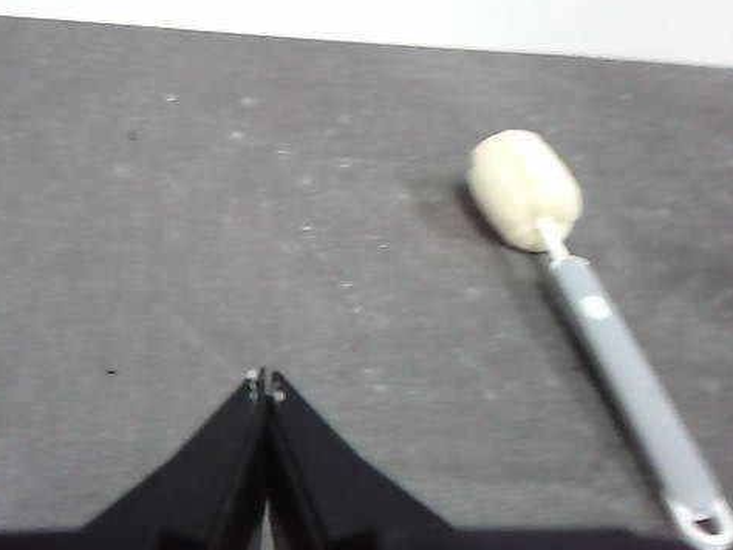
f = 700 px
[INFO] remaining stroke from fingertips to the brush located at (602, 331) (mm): 185
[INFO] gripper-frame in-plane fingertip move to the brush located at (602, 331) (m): right 0.159 / down 0.079
